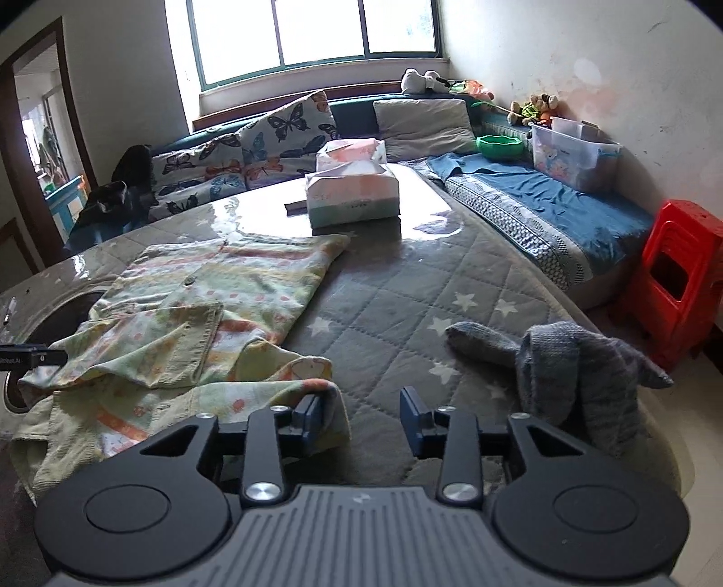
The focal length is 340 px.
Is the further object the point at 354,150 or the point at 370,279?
the point at 354,150

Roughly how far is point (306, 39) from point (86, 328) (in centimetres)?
285.4

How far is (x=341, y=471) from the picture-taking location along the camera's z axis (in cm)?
18.7

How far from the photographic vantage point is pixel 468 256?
347 millimetres

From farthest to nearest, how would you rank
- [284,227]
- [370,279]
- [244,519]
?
[284,227] > [370,279] > [244,519]

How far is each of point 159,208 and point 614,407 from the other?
6.539 feet

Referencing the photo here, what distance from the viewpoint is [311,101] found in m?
1.650

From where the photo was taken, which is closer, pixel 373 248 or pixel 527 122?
pixel 373 248

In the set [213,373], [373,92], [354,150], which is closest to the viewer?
[213,373]

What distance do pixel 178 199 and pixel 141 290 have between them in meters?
1.502

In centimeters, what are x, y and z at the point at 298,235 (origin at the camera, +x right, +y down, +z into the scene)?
(-8.3, -10.1, 42.9)

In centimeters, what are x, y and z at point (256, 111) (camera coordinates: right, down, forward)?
(-72.5, -140.4, 195.5)

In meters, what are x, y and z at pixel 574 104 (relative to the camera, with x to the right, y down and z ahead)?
(1.136, -1.111, 1.265)

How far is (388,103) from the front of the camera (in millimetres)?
1743

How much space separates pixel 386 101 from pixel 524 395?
2050 millimetres

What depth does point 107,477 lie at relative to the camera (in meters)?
0.049

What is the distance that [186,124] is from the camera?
5.552 feet

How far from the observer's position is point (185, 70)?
1.644 metres

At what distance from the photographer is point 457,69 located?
215.9 cm

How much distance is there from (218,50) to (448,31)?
1905 mm

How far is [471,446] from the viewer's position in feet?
0.240

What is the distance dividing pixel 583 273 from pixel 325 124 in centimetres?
155.7

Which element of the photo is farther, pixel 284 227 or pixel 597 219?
pixel 597 219
